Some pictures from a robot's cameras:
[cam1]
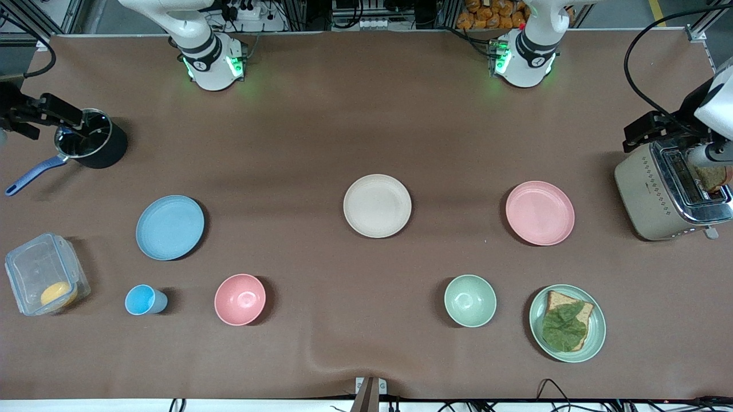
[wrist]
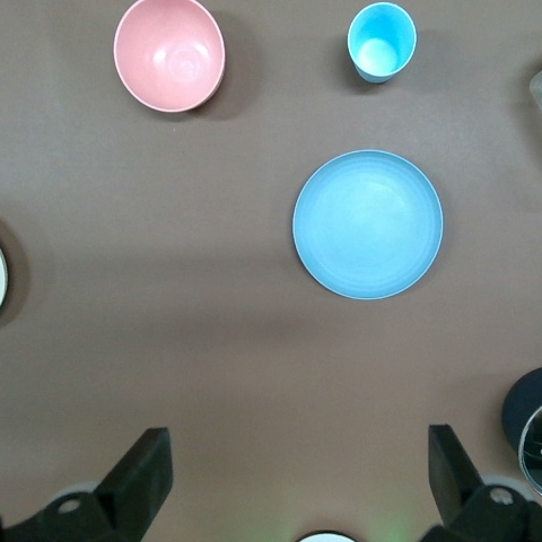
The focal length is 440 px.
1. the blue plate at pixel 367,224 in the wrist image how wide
8.1 inches.
